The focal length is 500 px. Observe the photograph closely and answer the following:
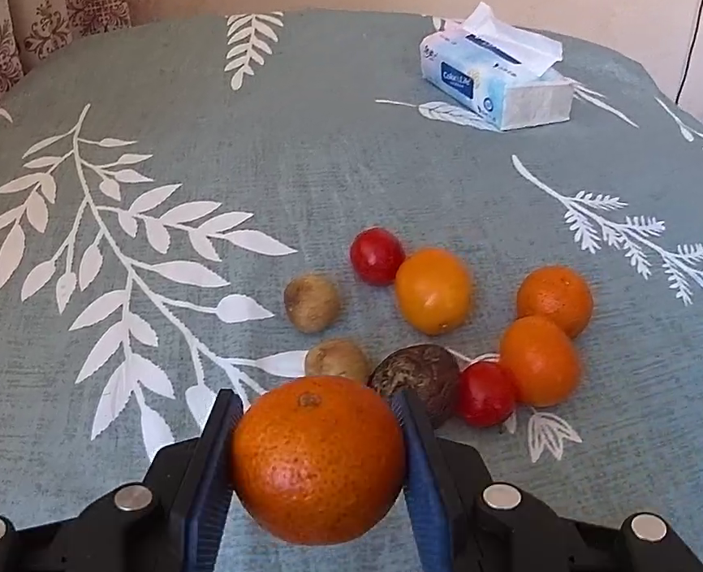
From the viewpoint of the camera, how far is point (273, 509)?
0.09m

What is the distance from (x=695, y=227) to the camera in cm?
32.4

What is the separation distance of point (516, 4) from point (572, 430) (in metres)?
1.19

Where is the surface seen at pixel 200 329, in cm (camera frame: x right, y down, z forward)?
(-7.3, 2.1, 23.4)

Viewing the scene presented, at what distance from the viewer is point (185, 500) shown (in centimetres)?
7.4

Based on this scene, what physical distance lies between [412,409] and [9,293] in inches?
9.46

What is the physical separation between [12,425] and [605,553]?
22.5cm

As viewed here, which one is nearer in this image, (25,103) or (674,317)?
(674,317)

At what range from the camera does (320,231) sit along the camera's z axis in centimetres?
29.1

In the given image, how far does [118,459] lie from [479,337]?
17.6 cm

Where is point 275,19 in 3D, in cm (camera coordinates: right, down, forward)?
(-8.2, -30.0, 50.4)

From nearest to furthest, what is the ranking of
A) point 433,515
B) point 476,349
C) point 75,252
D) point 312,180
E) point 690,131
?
point 433,515 < point 476,349 < point 75,252 < point 312,180 < point 690,131

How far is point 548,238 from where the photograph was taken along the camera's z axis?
298 millimetres

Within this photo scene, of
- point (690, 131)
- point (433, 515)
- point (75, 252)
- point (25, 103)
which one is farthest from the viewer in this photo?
point (690, 131)

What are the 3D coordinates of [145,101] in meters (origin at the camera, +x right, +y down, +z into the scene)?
(-0.182, -0.164, 0.398)

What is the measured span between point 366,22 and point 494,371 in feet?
1.49

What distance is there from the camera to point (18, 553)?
0.06 metres

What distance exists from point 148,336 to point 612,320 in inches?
9.65

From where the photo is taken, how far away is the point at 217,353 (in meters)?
0.22

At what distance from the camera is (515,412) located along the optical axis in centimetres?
21.2

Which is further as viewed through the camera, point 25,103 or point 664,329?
point 25,103

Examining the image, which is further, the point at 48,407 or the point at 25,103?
the point at 25,103

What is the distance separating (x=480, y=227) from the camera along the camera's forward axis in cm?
30.2
